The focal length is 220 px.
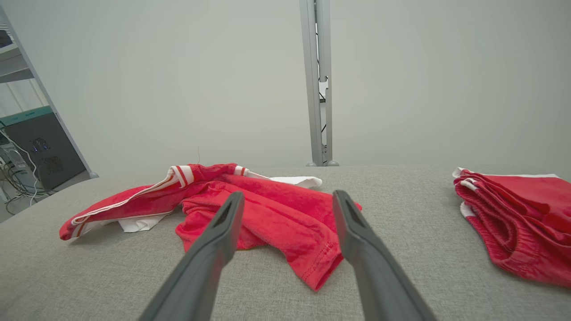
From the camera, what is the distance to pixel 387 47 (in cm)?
54.7

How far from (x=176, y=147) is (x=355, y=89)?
639mm

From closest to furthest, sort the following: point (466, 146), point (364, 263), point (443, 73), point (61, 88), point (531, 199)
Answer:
point (364, 263)
point (531, 199)
point (443, 73)
point (466, 146)
point (61, 88)

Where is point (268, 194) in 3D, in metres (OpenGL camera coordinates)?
(-0.019, -0.018, -0.257)

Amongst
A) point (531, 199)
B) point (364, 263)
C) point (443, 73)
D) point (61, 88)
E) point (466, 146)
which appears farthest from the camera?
point (61, 88)

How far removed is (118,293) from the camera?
21.7 cm

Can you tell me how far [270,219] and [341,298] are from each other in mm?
95

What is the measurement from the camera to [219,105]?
0.698 m

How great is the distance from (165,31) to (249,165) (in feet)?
1.524

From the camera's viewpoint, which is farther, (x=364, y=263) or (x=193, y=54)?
(x=193, y=54)

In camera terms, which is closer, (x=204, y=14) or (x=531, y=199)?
(x=531, y=199)

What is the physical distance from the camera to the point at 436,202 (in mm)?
284

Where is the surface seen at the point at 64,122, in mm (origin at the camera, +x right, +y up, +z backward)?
(-875, 224, -836)

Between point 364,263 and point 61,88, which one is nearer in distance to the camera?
point 364,263

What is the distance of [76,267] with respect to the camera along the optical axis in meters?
0.255

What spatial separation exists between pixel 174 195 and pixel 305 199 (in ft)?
0.571

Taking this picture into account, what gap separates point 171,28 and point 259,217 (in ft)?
2.221

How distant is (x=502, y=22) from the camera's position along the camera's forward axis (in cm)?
47.2

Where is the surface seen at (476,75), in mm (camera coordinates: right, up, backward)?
(483, 262, -535)

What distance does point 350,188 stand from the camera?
0.337 meters

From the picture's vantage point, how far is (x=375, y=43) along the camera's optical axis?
1.802 ft

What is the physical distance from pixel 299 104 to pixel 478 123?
49.9cm

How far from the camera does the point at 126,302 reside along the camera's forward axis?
0.680 ft
